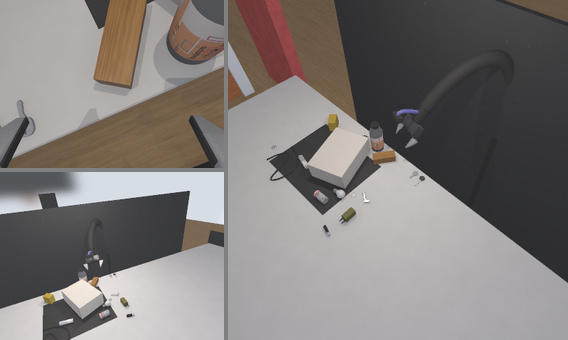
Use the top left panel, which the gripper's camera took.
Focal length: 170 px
direct distance the block at column 121, row 43–the key at column 22, row 114 - 13.4 cm
direct distance the spot at pixel column 101, row 96–the spot at pixel column 184, row 140 - 67.8 cm
direct distance the spot at pixel column 195, row 3–the spot at pixel column 15, row 38 - 20.1 cm
direct distance the spot at pixel column 115, row 39–the spot at pixel column 113, row 161 - 72.4 cm
distance from camera to the block at column 121, row 43 - 15.1 cm
foreground pick, the key at column 22, row 114 vs the spot at pixel column 195, row 3 - The spot at pixel column 195, row 3
the spot at pixel column 15, row 38 distance to camera - 20.4 cm
